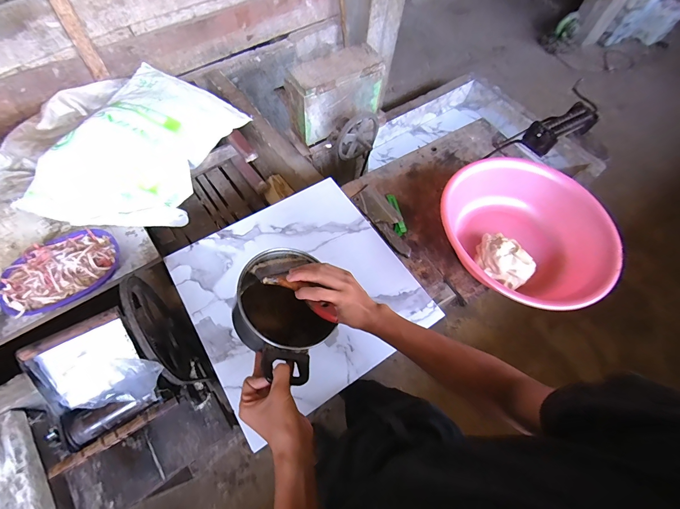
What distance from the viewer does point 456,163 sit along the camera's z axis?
3.364ft

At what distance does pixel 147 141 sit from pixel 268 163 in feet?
1.631

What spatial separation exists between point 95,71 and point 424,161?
1359 millimetres

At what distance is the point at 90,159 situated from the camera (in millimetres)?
981

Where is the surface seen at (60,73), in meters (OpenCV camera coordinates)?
(-1.073, -0.697, 1.215)

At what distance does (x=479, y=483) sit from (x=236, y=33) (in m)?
1.944

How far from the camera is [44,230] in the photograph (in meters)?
1.036

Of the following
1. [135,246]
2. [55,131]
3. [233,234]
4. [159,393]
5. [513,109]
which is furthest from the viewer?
[513,109]

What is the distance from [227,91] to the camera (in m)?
1.426

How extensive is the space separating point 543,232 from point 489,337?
923mm

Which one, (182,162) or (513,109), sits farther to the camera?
(513,109)

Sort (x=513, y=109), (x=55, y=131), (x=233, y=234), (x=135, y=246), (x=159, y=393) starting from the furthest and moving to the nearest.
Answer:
(x=513, y=109)
(x=55, y=131)
(x=135, y=246)
(x=233, y=234)
(x=159, y=393)

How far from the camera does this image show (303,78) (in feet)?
3.498

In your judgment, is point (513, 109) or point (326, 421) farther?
point (513, 109)

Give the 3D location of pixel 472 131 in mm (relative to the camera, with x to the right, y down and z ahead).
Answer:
(458, -429, 1098)

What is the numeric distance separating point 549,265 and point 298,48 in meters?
1.698

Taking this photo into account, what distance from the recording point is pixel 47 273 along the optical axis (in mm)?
870

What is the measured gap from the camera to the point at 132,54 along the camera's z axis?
4.382 ft

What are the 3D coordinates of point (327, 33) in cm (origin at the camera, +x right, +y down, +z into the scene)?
(-7.4, -128.3, 183.6)

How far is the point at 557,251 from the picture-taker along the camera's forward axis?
0.892 meters

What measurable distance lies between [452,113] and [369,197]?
6.521 feet

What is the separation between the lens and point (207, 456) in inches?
44.63

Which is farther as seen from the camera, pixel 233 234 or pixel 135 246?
pixel 135 246
